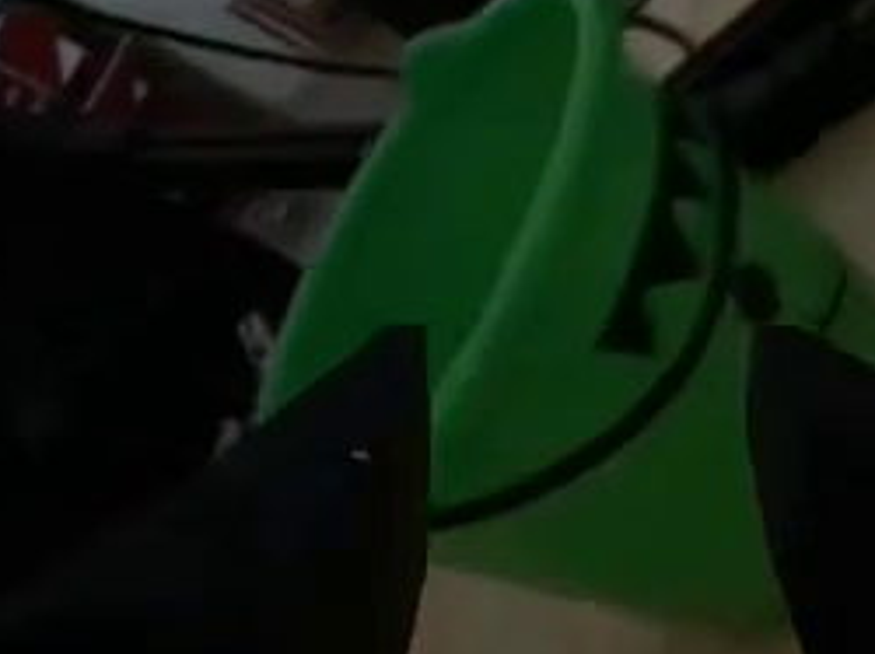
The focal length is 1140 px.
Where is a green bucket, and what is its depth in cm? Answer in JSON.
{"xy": [558, 229], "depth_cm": 23.0}
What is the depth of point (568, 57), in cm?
32.6
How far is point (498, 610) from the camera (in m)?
0.435
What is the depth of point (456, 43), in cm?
34.5
